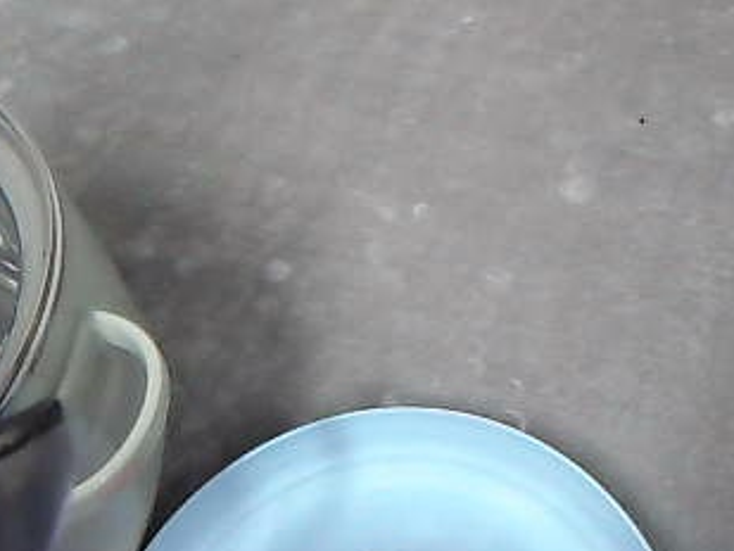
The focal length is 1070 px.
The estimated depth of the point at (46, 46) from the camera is 61.0 cm.
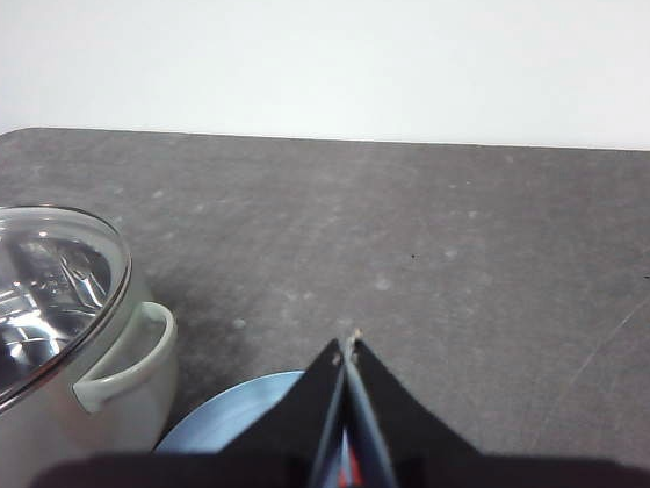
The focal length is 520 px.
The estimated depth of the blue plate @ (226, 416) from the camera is 39.3 cm.
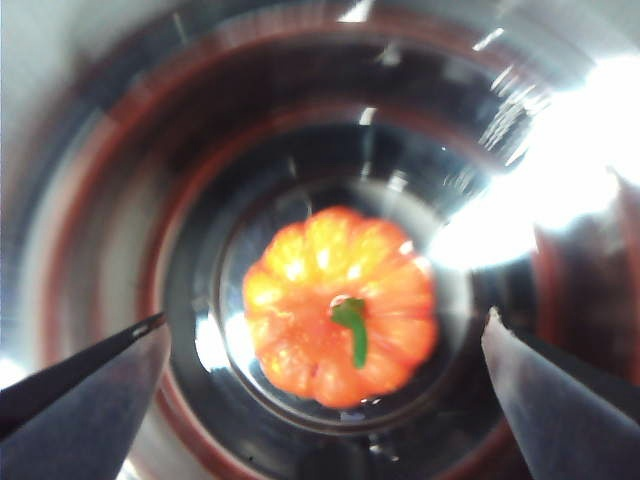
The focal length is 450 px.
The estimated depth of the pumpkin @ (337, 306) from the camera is 16.0 cm.
